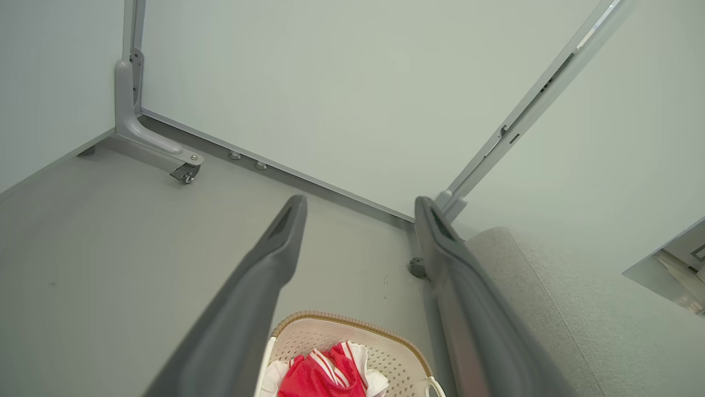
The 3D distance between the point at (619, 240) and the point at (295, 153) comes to 1328 millimetres.
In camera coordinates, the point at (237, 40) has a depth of 656 millimetres.
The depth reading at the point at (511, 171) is 870 millimetres.
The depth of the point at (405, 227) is 1103 millimetres.
